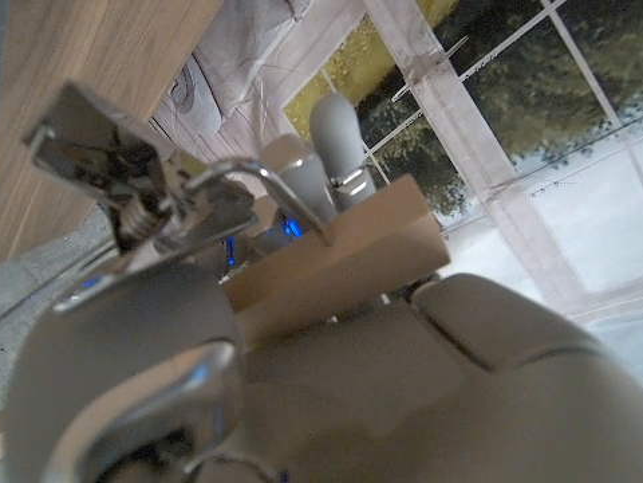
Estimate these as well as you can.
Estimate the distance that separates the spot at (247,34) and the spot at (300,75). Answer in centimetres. 10.1 centimetres
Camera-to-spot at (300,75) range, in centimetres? 41.6 centimetres
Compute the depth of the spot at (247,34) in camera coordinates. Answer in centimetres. 42.4 centimetres
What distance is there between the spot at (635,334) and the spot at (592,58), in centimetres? 30.4 centimetres
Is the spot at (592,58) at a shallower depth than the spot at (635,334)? Yes
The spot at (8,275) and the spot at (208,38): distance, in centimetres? 64.4 centimetres
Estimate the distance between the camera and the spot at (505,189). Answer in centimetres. 34.7 centimetres
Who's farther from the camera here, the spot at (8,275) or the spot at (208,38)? The spot at (8,275)
